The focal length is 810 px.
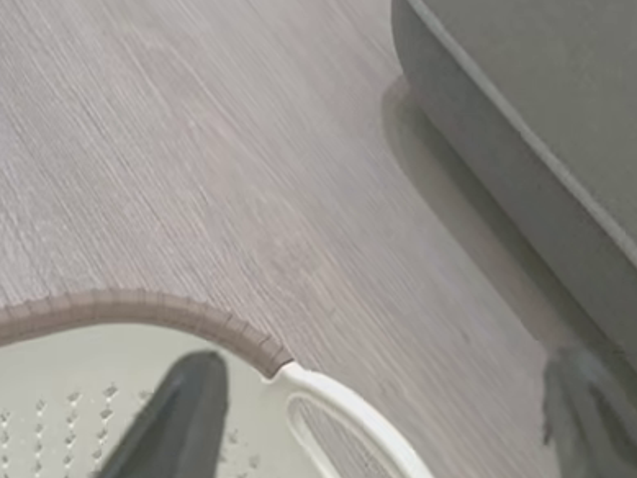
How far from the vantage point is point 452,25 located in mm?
540

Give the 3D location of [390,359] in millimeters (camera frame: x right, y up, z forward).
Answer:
(46, -79, 519)

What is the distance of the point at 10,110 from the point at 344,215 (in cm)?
23.0

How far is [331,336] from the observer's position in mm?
514

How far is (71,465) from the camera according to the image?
34.6 cm

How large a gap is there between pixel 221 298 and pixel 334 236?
4.07 inches

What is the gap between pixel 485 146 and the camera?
56.1 cm

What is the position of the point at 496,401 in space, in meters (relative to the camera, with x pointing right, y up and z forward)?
(0.119, -0.110, 0.525)

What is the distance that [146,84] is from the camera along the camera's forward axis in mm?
603

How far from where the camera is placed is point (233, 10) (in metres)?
0.69

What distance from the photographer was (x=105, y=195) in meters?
0.53

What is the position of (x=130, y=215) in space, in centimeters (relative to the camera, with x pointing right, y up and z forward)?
(-11.9, 1.5, 52.4)

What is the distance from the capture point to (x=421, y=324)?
1.791 feet

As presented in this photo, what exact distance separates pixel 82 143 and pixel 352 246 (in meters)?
0.19

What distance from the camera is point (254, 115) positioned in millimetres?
619
